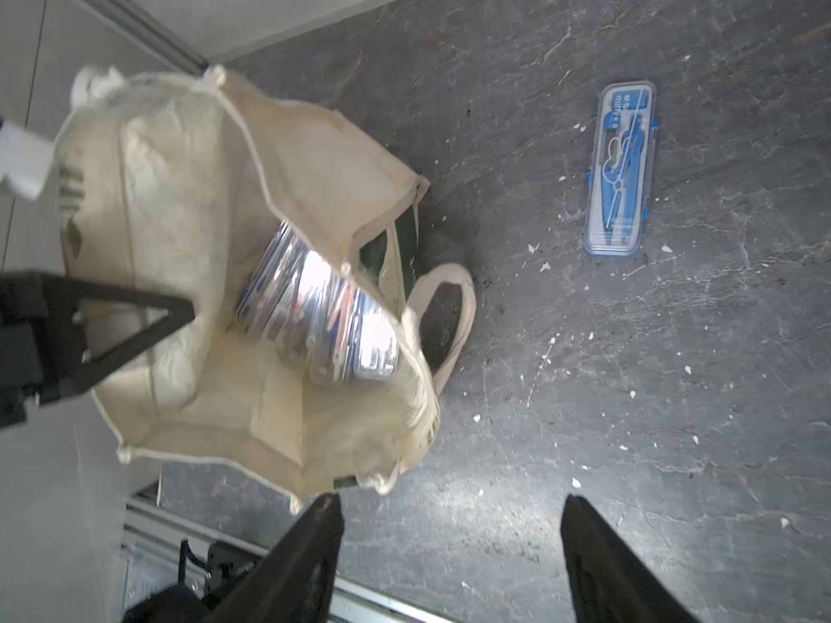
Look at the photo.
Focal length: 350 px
Q: After spinning the image half a turn, is the blue case at (625, 124) on the left-hand side?
A: Yes
Q: Someone sees this photo reflected in a mirror. Which half, left or right, should they look at to find the part of the bag at (189, 161)?
A: Right
